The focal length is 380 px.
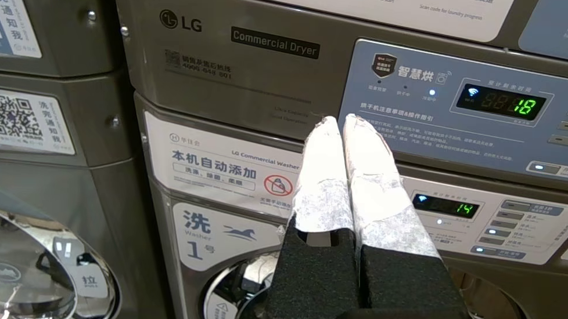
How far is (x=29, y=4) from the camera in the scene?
36.1 cm

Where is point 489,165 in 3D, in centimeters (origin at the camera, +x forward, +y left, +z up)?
(34.9, -19.6, -0.5)

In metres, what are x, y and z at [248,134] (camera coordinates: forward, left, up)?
(0.384, 0.035, 0.026)

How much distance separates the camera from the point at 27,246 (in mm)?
646

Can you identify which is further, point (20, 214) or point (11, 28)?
point (20, 214)

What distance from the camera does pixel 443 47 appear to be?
284mm

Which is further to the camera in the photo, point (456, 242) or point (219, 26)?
point (456, 242)

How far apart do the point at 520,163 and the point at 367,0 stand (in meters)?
0.214

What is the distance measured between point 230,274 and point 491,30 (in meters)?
0.462

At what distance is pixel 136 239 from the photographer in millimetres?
628

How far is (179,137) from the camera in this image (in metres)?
0.412

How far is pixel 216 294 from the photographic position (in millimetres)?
612

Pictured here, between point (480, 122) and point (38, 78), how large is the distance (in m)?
0.448

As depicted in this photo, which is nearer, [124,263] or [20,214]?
[20,214]

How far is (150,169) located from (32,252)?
334mm

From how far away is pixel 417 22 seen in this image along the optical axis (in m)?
0.275

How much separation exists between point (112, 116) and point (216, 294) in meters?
0.318

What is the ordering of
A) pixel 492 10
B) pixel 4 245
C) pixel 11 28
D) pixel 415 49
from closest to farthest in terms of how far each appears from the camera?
1. pixel 492 10
2. pixel 415 49
3. pixel 11 28
4. pixel 4 245

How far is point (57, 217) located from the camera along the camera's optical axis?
1.889 feet

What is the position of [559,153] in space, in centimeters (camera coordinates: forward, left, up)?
(32.9, -25.3, 0.5)

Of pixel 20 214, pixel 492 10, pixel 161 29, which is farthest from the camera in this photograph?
pixel 20 214

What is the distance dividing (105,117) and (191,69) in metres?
0.175

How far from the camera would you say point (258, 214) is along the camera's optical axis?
46.1cm
